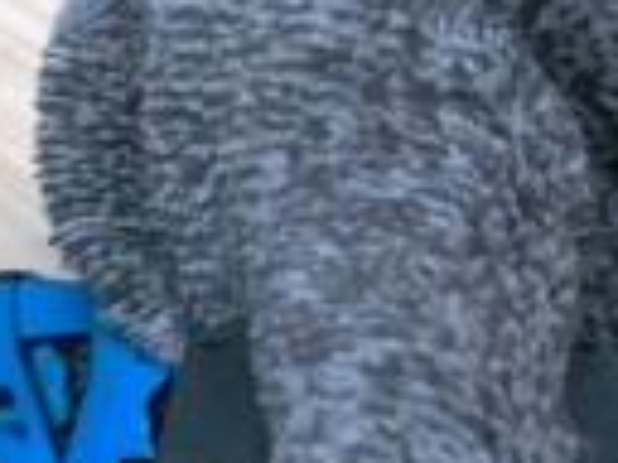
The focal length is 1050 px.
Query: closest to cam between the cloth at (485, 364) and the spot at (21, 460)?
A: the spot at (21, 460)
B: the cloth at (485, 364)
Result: B: the cloth at (485, 364)
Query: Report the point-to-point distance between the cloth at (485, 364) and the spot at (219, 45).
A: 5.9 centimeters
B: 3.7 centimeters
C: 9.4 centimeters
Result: B: 3.7 centimeters
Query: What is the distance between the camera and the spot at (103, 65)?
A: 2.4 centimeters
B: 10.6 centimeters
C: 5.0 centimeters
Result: B: 10.6 centimeters
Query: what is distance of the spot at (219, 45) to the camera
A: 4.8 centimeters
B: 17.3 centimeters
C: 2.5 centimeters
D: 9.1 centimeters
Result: D: 9.1 centimeters
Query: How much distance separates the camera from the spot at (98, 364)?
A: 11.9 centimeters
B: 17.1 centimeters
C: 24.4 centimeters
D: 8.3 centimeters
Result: A: 11.9 centimeters
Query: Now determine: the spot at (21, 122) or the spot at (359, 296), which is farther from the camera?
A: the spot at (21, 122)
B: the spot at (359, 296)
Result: A: the spot at (21, 122)
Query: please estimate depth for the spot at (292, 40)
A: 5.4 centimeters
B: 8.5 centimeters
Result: B: 8.5 centimeters
